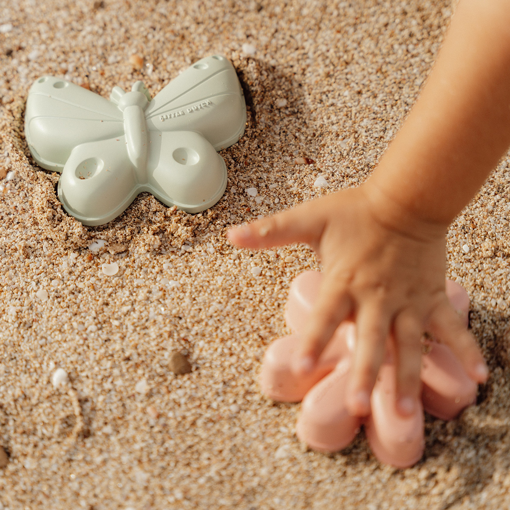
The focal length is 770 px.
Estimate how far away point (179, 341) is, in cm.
37.2
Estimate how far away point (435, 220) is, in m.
0.321
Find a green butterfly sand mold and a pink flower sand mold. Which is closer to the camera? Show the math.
Green butterfly sand mold: at (137, 140), depth: about 41.3 cm
Pink flower sand mold: at (335, 375), depth: about 33.0 cm
Depths: 33.0 < 41.3
Closer to the camera: pink flower sand mold
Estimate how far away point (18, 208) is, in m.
0.425
